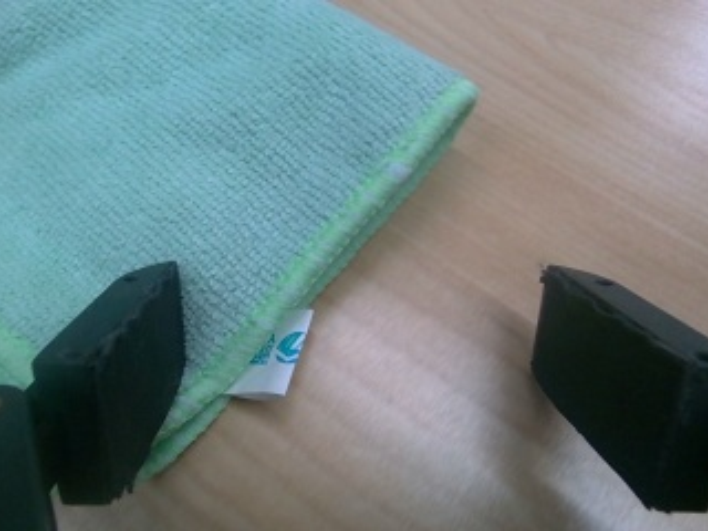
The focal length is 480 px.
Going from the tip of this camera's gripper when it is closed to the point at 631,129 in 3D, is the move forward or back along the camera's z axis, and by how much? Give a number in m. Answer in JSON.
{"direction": "forward", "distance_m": 0.025}

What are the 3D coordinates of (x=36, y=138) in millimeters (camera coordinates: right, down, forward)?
(-72, -29, 104)

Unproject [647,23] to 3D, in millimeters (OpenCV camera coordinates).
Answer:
(92, -76, 158)

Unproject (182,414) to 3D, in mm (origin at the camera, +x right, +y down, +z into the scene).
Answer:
(-33, 29, 90)

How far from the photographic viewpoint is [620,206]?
12.6 centimetres

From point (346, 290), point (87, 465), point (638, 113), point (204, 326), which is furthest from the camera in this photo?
point (638, 113)

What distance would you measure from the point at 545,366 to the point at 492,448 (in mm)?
20

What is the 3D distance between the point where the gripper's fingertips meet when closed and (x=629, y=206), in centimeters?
7.4

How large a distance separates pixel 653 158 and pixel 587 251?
0.04 m

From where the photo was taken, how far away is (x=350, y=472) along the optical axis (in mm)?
95

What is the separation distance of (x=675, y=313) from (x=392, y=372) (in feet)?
0.22

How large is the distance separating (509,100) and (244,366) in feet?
0.35

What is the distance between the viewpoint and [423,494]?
0.307 ft

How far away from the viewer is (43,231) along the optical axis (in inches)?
3.80

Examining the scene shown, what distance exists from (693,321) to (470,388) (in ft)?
0.18

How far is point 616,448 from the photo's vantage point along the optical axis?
0.07 metres

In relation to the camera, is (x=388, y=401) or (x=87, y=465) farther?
(x=388, y=401)

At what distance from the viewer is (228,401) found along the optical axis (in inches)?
3.67

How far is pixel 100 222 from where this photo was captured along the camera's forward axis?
96mm

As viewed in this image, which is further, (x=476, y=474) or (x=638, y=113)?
(x=638, y=113)

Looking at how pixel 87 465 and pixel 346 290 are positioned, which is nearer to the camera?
pixel 87 465

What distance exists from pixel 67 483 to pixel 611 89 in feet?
0.53

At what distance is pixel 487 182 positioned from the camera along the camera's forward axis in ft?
0.42

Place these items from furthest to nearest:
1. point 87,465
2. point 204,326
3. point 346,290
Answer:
point 346,290
point 204,326
point 87,465

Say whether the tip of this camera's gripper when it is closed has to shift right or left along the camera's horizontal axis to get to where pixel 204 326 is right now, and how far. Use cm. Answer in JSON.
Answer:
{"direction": "left", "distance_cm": 2.8}

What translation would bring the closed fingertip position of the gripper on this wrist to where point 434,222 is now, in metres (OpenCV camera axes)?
(0.020, -0.019, 0.009)

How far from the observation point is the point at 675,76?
147mm
